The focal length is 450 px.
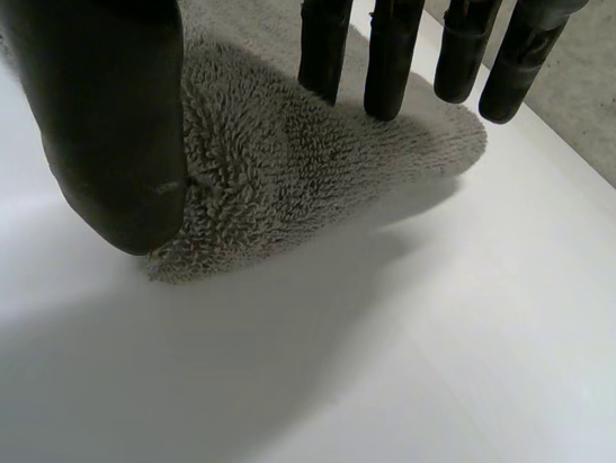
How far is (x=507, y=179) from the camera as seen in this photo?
0.338 m

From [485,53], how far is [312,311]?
62.0 centimetres

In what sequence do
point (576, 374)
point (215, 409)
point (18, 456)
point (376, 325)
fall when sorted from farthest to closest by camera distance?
point (576, 374) → point (376, 325) → point (215, 409) → point (18, 456)

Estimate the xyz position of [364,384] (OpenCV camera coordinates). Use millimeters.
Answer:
(18, 50, 145)

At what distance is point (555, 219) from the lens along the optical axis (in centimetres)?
33.7

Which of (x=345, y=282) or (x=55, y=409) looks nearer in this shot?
(x=55, y=409)

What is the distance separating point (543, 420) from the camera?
0.175m

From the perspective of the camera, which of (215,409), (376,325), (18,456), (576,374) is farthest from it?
(576,374)

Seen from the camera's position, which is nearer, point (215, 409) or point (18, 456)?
point (18, 456)

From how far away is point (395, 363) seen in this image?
15.7 centimetres

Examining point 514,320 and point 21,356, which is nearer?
point 21,356

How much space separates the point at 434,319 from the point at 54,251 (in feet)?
0.449

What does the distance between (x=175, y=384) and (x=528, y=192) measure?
0.317m

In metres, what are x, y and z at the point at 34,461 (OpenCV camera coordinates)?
(-0.059, 0.049, 0.098)

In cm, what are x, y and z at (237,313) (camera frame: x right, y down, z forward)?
(-2.2, 2.5, 13.8)

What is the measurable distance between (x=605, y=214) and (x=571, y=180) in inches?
1.85

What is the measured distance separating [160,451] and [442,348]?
0.354 ft

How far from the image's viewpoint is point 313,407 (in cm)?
13.3

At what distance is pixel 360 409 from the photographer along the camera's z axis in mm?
140

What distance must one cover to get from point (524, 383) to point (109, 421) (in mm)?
157

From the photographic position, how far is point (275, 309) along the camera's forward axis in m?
0.146

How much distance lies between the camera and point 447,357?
17.0 cm

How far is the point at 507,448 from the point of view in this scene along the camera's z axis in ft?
0.519
